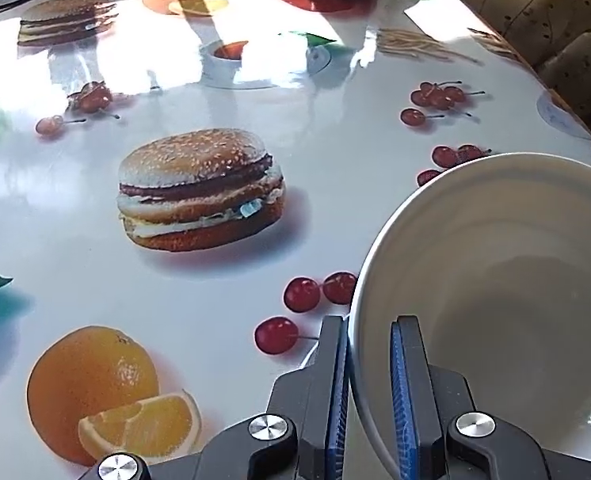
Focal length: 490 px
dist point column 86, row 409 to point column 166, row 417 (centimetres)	3.7
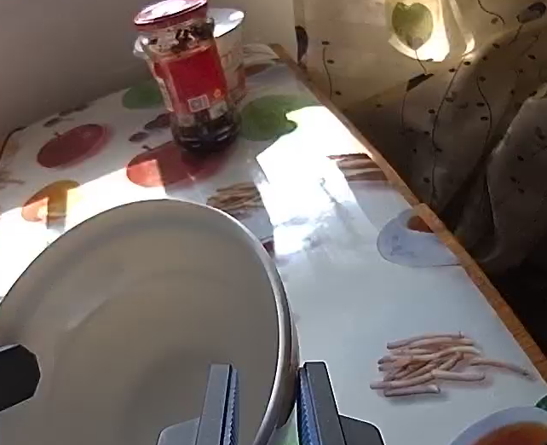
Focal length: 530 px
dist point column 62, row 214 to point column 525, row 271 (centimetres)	54.2
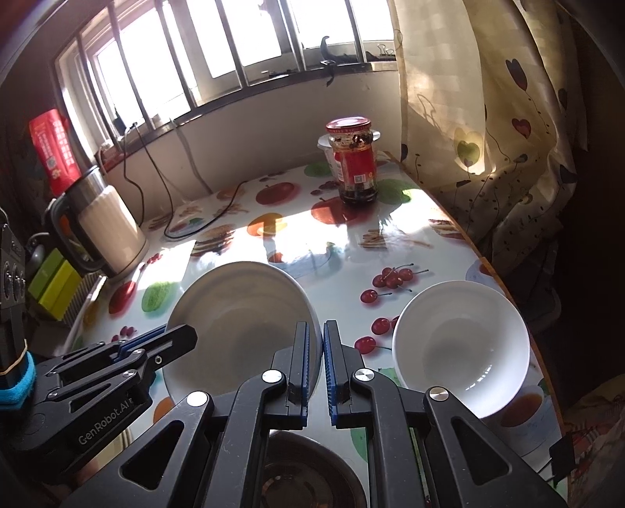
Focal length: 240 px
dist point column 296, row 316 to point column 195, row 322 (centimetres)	7.8
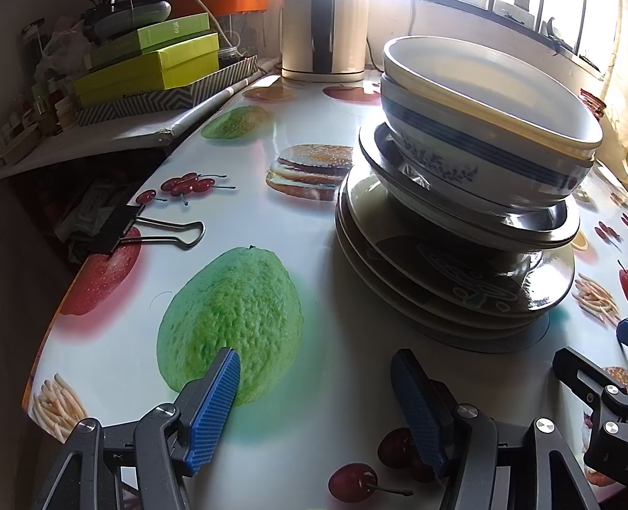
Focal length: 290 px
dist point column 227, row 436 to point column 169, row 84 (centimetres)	44.2
